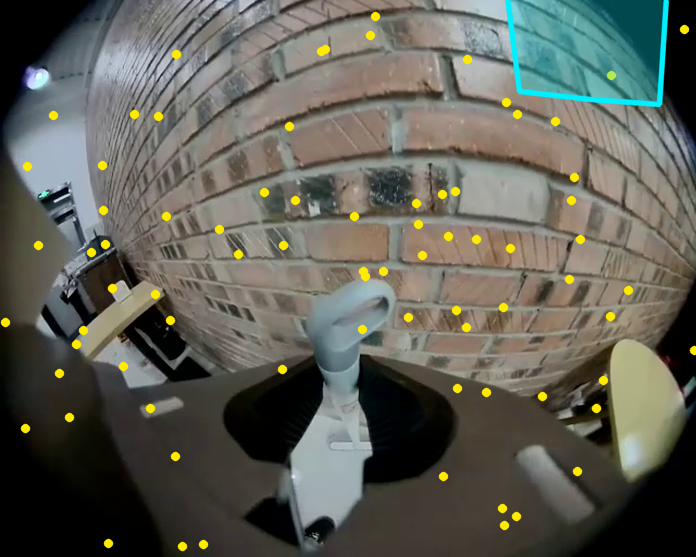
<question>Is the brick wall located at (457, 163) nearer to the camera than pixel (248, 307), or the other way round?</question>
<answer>The brick wall located at (457, 163)</answer>
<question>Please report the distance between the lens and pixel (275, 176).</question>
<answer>18 centimetres</answer>
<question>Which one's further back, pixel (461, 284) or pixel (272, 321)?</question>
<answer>Pixel (272, 321)</answer>
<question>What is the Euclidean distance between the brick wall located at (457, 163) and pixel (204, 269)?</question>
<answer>51 centimetres</answer>
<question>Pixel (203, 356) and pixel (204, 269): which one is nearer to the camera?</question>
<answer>Pixel (204, 269)</answer>
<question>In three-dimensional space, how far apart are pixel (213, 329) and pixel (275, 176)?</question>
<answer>66 centimetres</answer>
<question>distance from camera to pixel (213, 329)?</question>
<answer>54 centimetres</answer>
